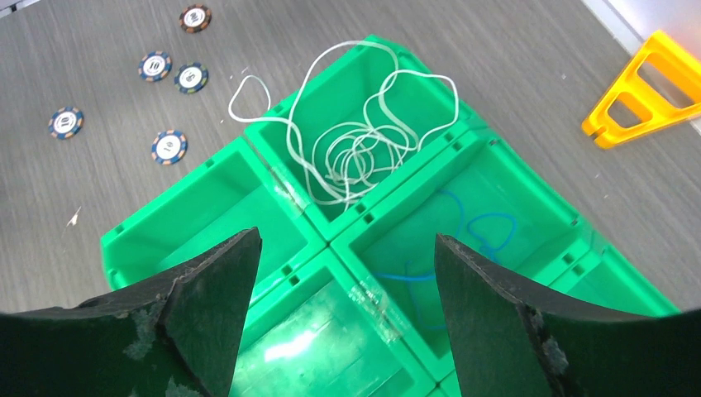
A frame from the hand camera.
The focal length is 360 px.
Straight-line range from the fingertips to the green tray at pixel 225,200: 23 centimetres.
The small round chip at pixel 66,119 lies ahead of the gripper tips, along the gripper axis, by 25 centimetres.
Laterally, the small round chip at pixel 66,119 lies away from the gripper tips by 33 centimetres to the left.
